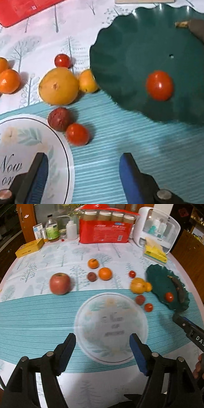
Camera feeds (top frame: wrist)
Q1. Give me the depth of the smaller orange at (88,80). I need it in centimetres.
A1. 25.4 centimetres

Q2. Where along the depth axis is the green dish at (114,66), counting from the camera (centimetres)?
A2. 27.2 centimetres

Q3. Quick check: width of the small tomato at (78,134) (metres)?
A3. 0.029 metres

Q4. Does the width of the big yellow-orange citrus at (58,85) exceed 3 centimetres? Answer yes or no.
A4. yes

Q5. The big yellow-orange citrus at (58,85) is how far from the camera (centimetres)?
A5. 24.2 centimetres

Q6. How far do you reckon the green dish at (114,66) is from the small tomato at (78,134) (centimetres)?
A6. 11.6 centimetres

